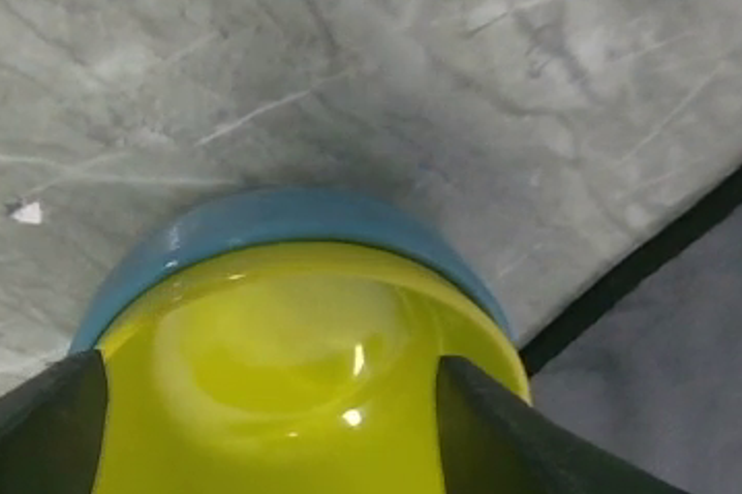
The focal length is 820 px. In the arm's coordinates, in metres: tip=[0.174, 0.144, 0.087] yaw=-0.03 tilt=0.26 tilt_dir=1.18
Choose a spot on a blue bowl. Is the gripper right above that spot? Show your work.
Blue bowl: pixel (259, 218)
Spot straight below the gripper: (253, 213)
Error right in the picture ≈ 0.002 m
Error up in the picture ≈ 0.007 m
Picture right, in the arm's axes = (cos(yaw), sin(yaw)) = (cos(-0.03), sin(-0.03)) = (1.000, -0.030)
Picture up, in the arm's axes = (-sin(yaw), cos(yaw)) = (0.030, 1.000)
Move = error right * picture right + error up * picture up = 0.002 * (1.000, -0.030) + 0.007 * (0.030, 1.000) = (0.002, 0.007) m
Target = tip + move = (0.174, 0.144) + (0.002, 0.007) = (0.176, 0.151) m
Length of the move = sqrt(0.002^2 + 0.007^2) = 0.007 m
Lined up (within 0.02 m)? 0.007 < 0.02, so yes
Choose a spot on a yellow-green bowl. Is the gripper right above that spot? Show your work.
Yellow-green bowl: pixel (271, 459)
Spot straight below the gripper: (253, 213)
Error right in the picture ≈ 0.003 m
Error up in the picture ≈ -0.093 m
Picture right, in the arm's axes = (cos(yaw), sin(yaw)) = (cos(-0.03), sin(-0.03)) = (1.000, -0.030)
Picture up, in the arm's axes = (-sin(yaw), cos(yaw)) = (0.030, 1.000)
Move = error right * picture right + error up * picture up = 0.003 * (1.000, -0.030) + (-0.093) * (0.030, 1.000) = (0.000, -0.093) m
Target = tip + move = (0.174, 0.144) + (0.000, -0.093) = (0.174, 0.051) m
Length of the move = sqrt(0.000^2 + (-0.093)^2) = 0.093 m
Lined up (within 0.02 m)? 0.093 >= 0.02, so no
